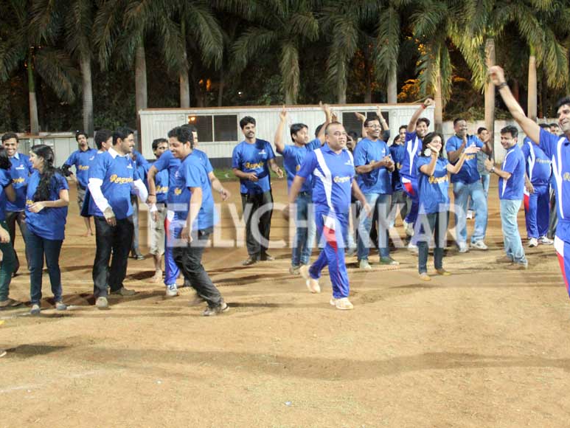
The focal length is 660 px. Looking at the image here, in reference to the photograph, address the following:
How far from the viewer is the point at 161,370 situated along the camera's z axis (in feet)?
18.5

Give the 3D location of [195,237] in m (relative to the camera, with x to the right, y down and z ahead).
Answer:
(-1.00, 0.26, 7.36)

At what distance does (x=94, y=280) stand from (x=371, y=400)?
4.50 m

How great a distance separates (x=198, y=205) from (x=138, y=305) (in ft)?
5.61

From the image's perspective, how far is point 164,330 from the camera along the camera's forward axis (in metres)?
6.92

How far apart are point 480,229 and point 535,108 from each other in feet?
71.1

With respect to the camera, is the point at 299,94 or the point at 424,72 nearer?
the point at 424,72

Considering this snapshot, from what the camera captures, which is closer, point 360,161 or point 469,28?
point 360,161

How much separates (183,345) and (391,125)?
23.3 meters

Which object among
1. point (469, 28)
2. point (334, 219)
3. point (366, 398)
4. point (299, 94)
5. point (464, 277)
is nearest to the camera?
point (366, 398)

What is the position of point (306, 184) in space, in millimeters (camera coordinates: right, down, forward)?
(304, -425, 9403)

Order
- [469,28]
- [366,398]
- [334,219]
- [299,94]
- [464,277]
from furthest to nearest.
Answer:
1. [299,94]
2. [469,28]
3. [464,277]
4. [334,219]
5. [366,398]

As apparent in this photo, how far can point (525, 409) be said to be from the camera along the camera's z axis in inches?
181

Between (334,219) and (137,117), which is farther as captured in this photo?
(137,117)

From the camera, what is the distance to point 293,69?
29.7m

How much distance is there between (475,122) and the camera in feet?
115

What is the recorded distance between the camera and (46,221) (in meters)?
7.77

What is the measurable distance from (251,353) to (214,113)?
24.3 m

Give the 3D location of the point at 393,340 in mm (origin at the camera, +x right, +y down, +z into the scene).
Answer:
(1039, 1212, 6324)

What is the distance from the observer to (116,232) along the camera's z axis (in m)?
8.36

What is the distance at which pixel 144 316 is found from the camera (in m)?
7.62

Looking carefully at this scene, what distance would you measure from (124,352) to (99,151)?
2909 mm

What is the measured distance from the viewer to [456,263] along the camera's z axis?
10053 mm
